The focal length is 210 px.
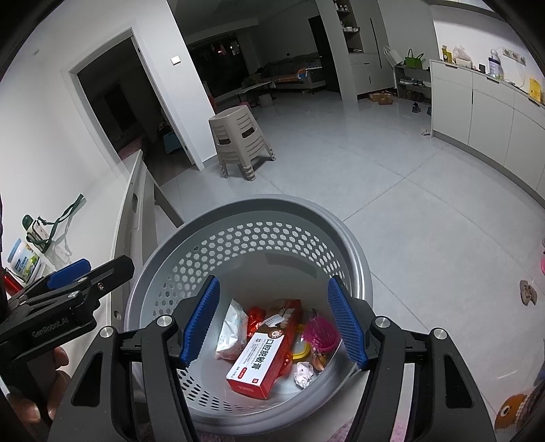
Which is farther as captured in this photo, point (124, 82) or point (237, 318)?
point (124, 82)

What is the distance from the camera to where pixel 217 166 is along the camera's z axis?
215.9cm

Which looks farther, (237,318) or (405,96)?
(405,96)

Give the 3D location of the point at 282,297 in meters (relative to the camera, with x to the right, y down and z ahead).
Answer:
(0.018, 0.124, 0.384)

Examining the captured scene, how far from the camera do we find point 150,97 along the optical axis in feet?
12.222

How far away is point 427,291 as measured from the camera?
0.732m

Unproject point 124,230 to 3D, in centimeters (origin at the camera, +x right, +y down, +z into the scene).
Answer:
(-28.6, -0.4, 32.9)

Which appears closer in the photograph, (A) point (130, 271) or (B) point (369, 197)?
(A) point (130, 271)

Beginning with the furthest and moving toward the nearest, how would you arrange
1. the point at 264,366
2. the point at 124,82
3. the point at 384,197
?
the point at 124,82 > the point at 384,197 > the point at 264,366

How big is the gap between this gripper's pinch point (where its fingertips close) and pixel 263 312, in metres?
0.301

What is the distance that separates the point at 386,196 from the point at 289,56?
552.0 centimetres

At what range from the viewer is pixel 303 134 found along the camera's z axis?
2.152 meters

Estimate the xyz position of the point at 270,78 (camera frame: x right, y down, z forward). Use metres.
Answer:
(-0.089, -4.144, 4.524)

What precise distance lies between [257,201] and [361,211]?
1.056 metres

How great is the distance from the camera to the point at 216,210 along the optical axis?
27.6 cm

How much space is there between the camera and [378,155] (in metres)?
1.520

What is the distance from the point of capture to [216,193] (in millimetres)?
1760

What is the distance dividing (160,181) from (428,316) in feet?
9.975

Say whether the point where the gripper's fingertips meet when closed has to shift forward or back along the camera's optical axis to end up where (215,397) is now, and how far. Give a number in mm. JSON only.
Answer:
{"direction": "forward", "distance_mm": 47}

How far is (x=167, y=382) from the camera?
0.151 ft

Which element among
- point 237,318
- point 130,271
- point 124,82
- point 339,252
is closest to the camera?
point 130,271

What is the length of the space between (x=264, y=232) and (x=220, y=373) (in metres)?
0.232

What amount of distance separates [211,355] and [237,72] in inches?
295.47

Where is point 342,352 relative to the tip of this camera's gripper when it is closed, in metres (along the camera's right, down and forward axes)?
(0.044, 0.041, -0.014)

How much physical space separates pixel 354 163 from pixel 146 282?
1.642 m

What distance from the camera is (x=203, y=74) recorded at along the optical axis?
4804mm

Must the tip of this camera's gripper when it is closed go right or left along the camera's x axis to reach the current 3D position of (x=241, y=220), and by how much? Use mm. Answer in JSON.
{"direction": "left", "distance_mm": 45}
